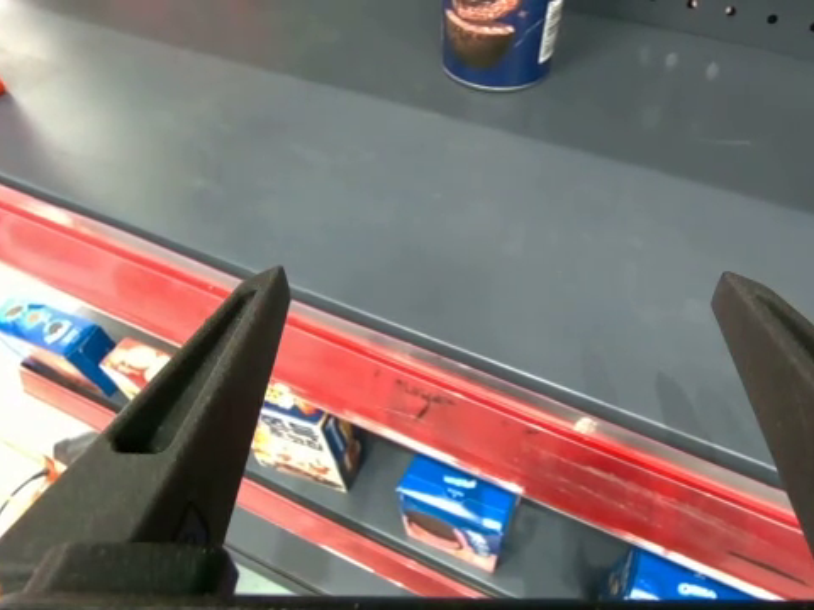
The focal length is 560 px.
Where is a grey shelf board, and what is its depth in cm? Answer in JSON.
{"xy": [526, 221], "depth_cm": 27.6}
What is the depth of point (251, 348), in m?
0.100
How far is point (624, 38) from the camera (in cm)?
37.8
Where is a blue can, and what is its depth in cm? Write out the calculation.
Position in the image: (499, 33)
Edge pixels: (443, 45), (553, 45)
Size in the image = 553 − 443 = 110 px
Actual size ≈ 6.6 cm
Distance from the camera = focal length × actual size / size in the image = 560 × 6.6 / 110 = 33.6 cm
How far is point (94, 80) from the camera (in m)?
0.336
